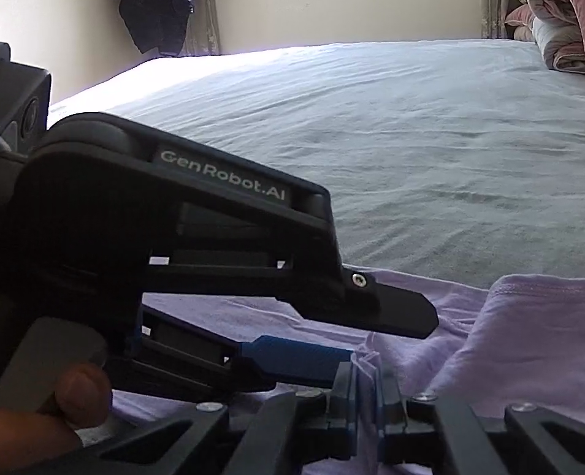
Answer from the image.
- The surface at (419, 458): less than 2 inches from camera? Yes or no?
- no
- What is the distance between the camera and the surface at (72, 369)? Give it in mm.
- around 114 millimeters
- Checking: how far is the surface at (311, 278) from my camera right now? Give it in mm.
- around 134 millimeters
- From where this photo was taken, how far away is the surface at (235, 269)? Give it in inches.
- around 5.1 inches
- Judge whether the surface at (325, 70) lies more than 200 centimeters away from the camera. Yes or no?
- no
